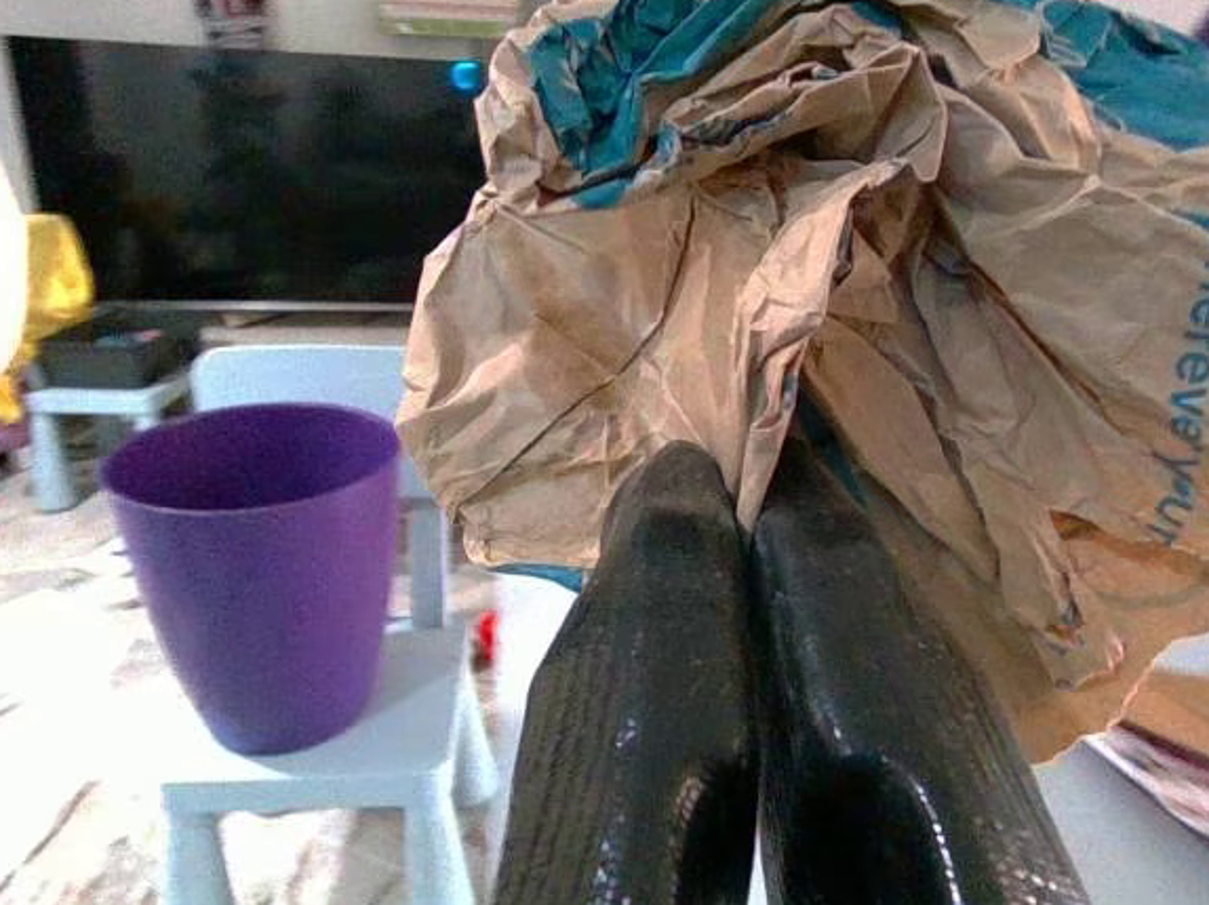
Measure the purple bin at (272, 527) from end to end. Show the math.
Physical size ~ 36.2 cm
Edge pixels: (231, 408), (343, 728)
Size in pixels = sqrt((343 - 231)**2 + (728 - 408)**2) = 339 px
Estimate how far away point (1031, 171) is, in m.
0.095
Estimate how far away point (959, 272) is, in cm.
10.6
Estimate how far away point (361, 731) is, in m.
0.884
